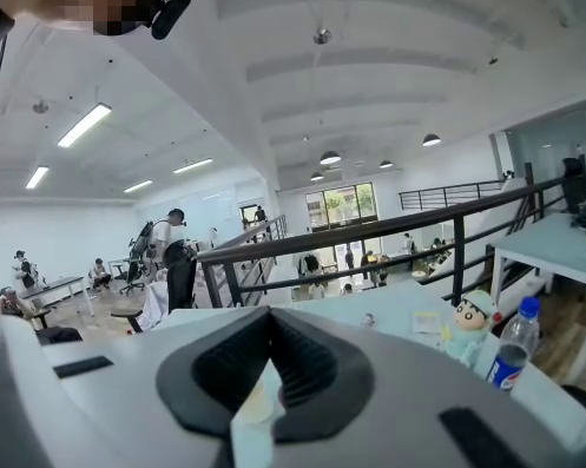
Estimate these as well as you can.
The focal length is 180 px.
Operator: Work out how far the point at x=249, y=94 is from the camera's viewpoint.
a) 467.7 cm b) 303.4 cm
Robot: b
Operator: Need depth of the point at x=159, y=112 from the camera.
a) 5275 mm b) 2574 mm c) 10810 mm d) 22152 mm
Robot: b
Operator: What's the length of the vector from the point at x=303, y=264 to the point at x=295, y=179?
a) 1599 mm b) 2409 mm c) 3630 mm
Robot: c
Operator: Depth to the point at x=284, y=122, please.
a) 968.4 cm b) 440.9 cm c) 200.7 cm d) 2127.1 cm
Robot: b
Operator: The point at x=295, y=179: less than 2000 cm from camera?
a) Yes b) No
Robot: a
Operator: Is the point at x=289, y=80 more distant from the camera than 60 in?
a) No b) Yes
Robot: b
